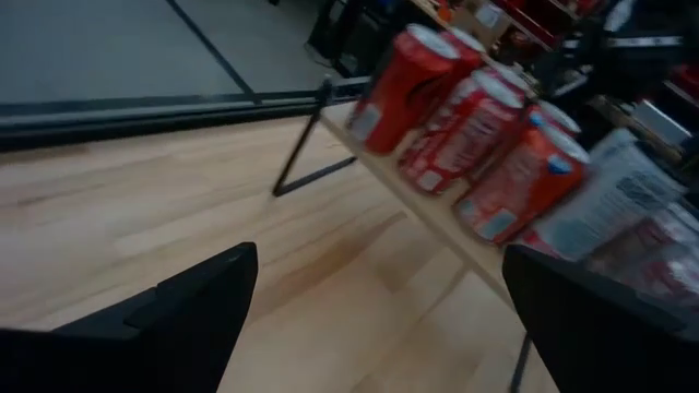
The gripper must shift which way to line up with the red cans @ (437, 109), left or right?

From what I can see, right.

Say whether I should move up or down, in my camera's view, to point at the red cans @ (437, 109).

Head up to aim at the red cans @ (437, 109).

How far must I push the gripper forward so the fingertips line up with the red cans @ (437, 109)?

10.3 inches.

